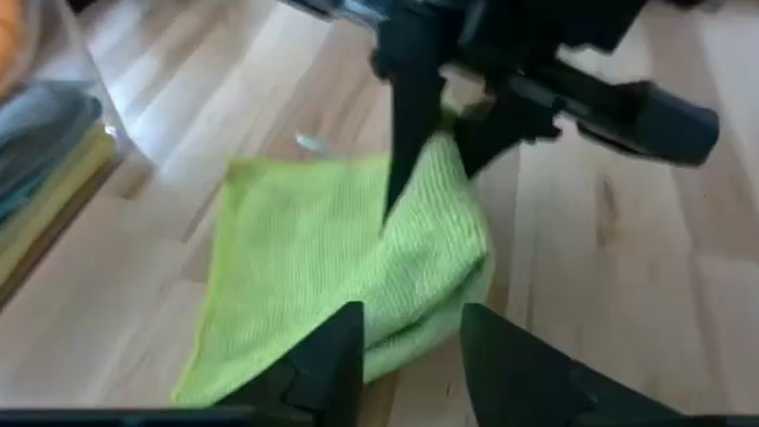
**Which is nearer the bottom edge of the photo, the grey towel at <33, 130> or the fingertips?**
The fingertips are closer to the bottom edge than the grey towel at <33, 130>.

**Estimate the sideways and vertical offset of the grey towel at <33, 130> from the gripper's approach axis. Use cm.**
The gripper should go 19.3 centimeters left and 3.5 centimeters up.

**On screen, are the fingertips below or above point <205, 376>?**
In the frame, the fingertips are above point <205, 376>.

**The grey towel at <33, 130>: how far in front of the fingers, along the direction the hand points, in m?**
Close to 0.140 meters.

